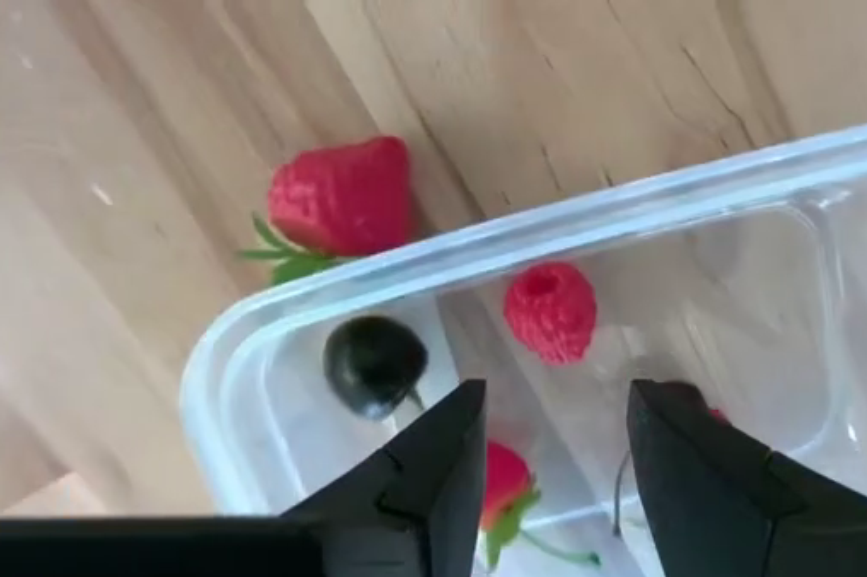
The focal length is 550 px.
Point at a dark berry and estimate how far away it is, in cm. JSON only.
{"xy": [374, 362], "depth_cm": 12.8}
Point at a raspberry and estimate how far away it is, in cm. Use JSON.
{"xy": [550, 314], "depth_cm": 12.8}
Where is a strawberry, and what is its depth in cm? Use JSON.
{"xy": [504, 483], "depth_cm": 15.0}
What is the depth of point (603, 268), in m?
0.15
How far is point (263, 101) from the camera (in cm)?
13.5
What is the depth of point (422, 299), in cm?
14.2
